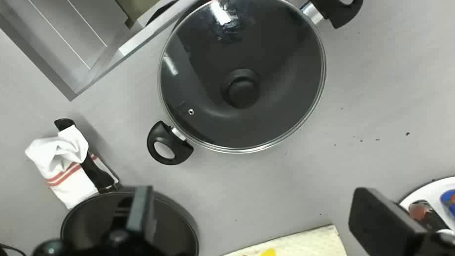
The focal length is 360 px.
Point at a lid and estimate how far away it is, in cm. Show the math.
Pixel: (242, 71)
Endpoints: (167, 42), (317, 101)
Size in the image = sqrt((317 - 167)^2 + (101 - 42)^2) = 161 px
Actual size ≈ 24.0 cm
Depth = focal length * actual size / size in the image = 360 * 24.0 / 161 = 53.7 cm
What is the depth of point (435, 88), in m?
0.638
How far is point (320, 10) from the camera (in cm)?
47.6
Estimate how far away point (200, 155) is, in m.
0.740
